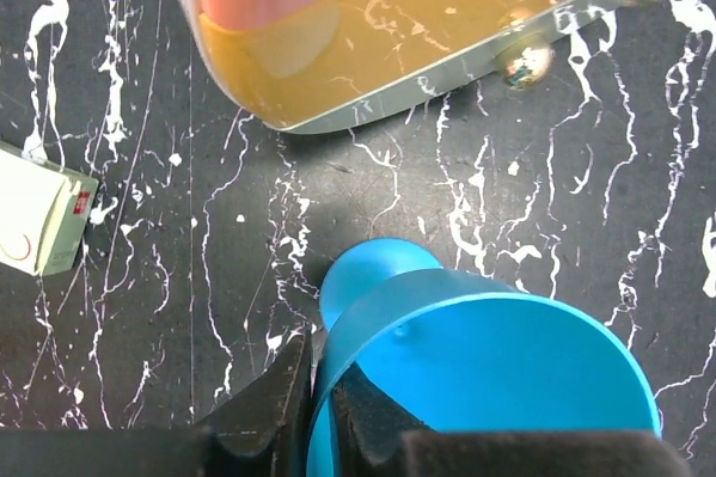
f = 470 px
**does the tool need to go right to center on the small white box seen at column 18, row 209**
No

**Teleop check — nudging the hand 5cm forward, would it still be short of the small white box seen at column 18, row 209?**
Yes

